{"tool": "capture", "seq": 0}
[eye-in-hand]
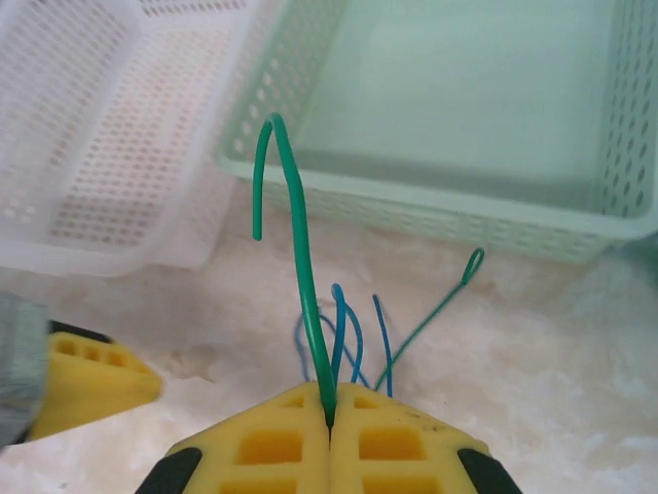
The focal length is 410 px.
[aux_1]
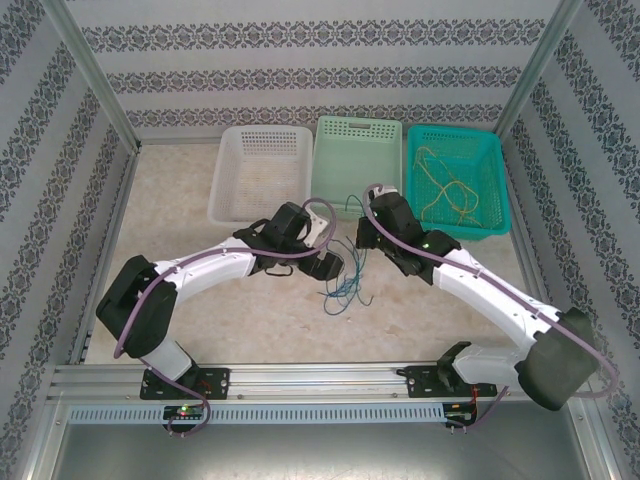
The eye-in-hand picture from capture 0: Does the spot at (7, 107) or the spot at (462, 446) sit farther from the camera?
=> The spot at (7, 107)
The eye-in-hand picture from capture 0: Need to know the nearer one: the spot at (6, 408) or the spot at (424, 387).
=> The spot at (6, 408)
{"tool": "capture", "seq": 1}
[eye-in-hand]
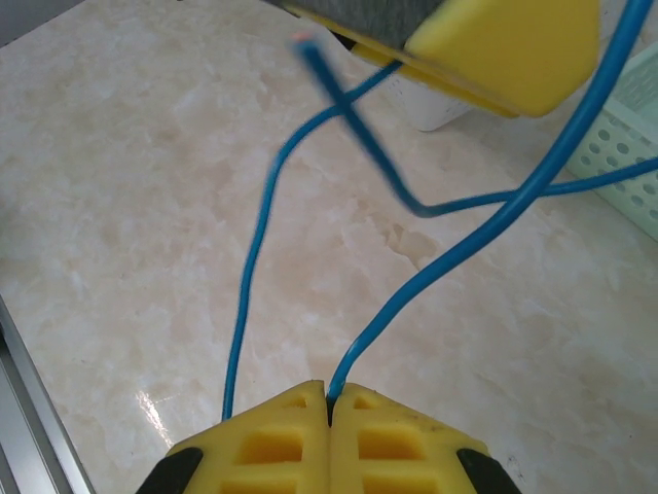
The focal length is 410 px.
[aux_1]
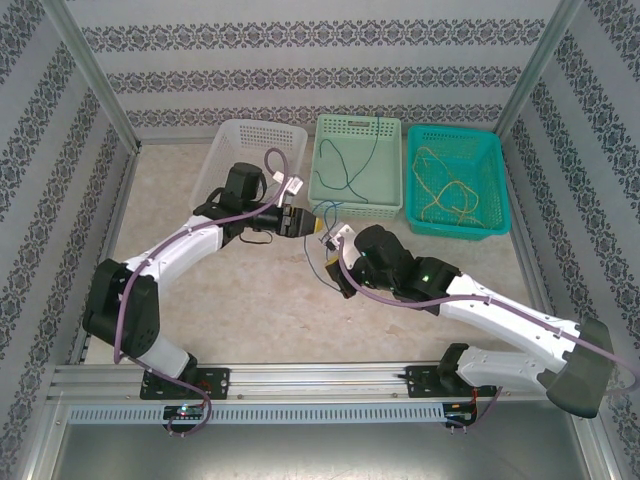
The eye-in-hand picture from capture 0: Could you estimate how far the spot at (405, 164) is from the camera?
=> 323mm
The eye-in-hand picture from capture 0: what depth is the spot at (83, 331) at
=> 202mm
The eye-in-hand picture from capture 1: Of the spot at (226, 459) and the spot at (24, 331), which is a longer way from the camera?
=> The spot at (24, 331)
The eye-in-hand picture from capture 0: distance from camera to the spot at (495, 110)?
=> 321mm
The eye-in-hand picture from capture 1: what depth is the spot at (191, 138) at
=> 383mm
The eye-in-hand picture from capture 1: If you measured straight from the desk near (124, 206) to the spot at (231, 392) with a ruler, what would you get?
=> 197mm
